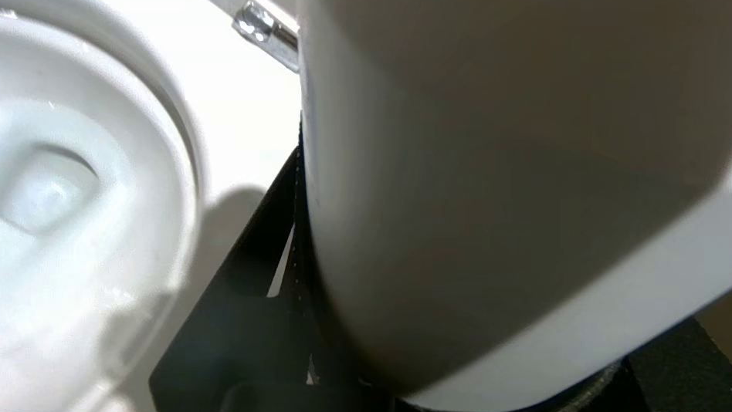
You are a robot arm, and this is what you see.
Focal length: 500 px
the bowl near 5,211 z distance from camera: 44.7 centimeters
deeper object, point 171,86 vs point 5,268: Point 5,268
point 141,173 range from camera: 43.4 centimeters
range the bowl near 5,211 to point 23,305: 9.1 centimeters
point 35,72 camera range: 38.4 centimeters
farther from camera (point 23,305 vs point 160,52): Point 23,305
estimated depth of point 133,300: 39.7 centimeters
